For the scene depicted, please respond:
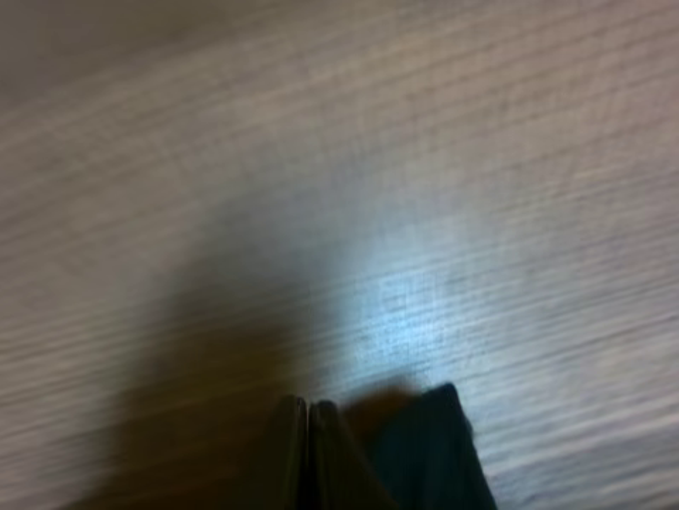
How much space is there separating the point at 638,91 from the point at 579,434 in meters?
0.118

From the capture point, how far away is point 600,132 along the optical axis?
0.163 meters

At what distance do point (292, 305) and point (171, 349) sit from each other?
1.58 inches

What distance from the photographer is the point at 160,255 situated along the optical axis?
146mm

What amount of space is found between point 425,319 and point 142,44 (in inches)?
5.37

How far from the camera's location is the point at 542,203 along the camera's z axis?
15.7 centimetres

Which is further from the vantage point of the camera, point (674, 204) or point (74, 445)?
point (674, 204)

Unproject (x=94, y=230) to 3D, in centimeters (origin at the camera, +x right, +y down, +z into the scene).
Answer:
(-8.1, -0.8, 14.7)

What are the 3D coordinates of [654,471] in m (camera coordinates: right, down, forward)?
(0.094, 0.065, 0.142)

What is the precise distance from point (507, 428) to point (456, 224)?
0.065m

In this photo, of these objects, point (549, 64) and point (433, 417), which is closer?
point (433, 417)

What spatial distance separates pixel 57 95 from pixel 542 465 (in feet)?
0.656

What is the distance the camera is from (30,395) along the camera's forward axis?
0.136 m

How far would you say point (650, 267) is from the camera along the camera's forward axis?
6.08 inches

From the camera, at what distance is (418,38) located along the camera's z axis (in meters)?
0.166

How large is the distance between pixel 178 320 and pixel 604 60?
0.172m

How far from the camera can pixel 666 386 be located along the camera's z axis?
148mm

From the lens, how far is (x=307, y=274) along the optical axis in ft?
0.485

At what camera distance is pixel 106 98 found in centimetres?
15.5

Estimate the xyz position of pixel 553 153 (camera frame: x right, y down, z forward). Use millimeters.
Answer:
(72, -34, 160)

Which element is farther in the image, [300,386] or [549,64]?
[549,64]
